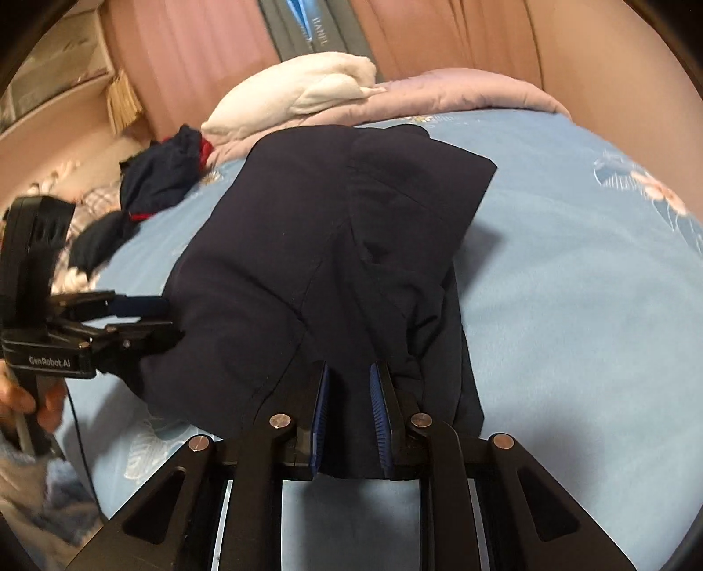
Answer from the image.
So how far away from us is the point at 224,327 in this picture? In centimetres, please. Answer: 13.9
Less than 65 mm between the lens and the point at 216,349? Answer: no
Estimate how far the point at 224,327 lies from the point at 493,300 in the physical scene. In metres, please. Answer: 0.158
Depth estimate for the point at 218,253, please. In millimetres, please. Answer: 154
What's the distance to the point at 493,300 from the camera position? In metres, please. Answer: 0.150
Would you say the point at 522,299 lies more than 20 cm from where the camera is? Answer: no
